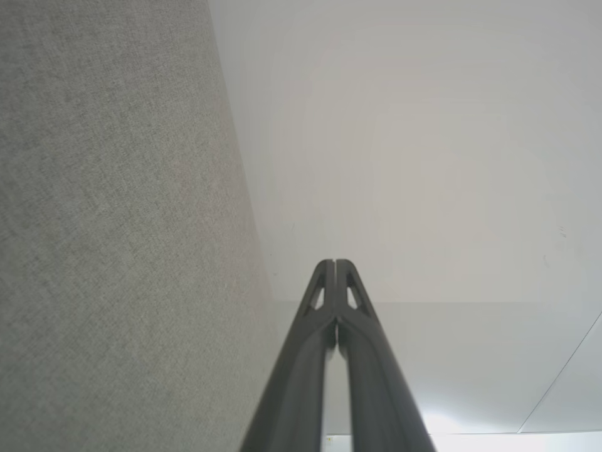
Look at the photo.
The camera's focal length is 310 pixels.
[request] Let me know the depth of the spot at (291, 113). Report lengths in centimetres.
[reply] 50.9
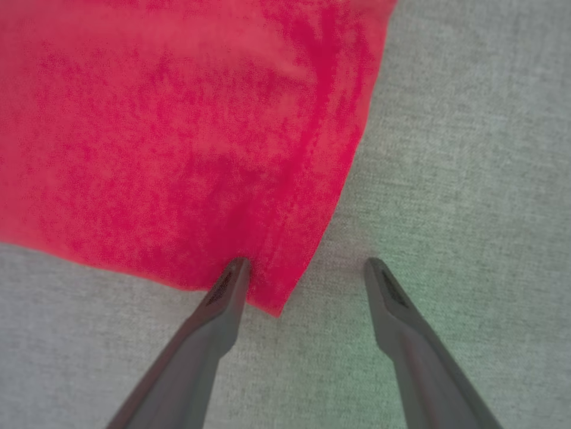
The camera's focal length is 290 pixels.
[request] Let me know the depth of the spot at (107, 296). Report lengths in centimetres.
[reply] 10.8
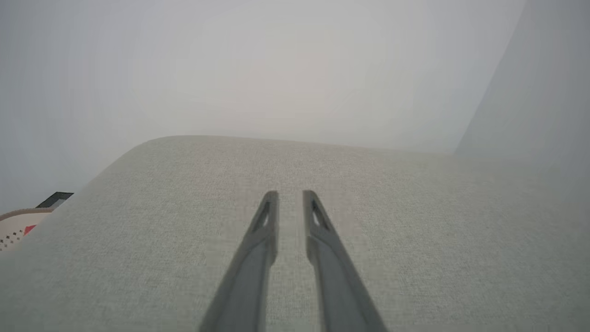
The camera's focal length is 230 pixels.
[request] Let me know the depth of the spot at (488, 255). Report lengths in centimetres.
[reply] 25.3
